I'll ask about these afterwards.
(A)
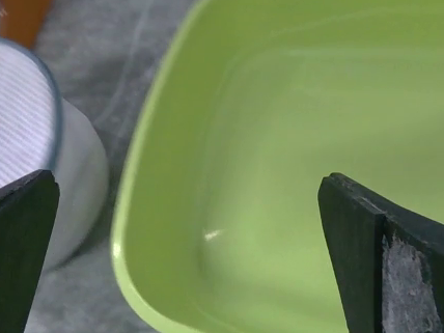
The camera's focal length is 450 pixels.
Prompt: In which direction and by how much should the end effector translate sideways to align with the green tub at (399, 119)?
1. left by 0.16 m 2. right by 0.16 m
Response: 2

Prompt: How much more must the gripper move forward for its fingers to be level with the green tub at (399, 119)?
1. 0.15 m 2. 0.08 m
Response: 1

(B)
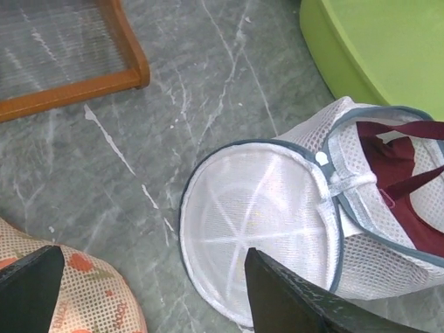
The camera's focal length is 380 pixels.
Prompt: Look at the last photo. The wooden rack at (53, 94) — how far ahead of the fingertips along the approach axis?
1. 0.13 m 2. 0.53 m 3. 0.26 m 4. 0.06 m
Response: 3

